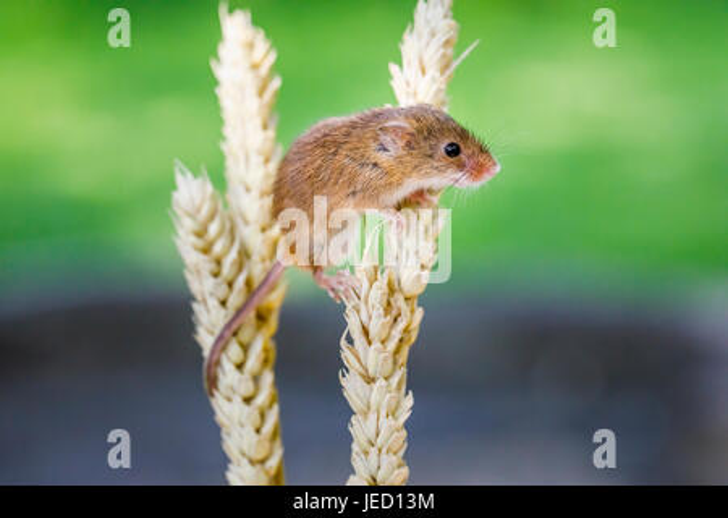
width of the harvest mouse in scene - 2.0 centimeters
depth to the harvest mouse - 19.6 centimeters
